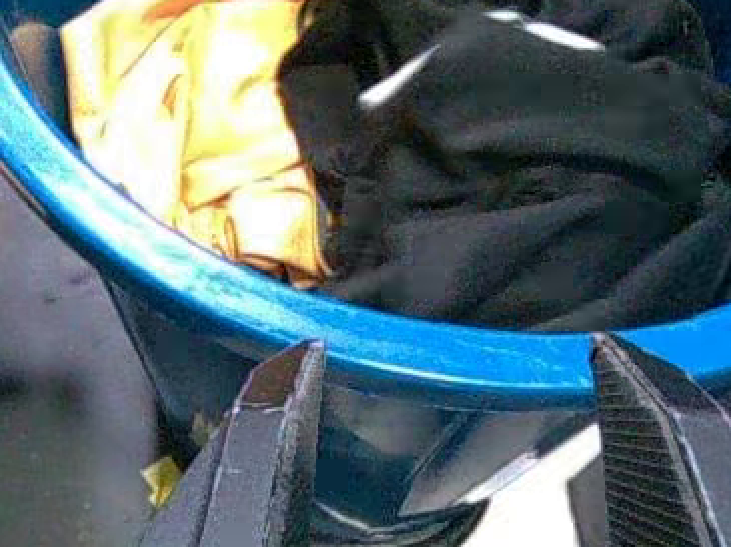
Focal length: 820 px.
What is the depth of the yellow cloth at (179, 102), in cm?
29.2
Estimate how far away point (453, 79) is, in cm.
26.6
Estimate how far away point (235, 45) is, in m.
0.302
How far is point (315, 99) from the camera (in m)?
0.307
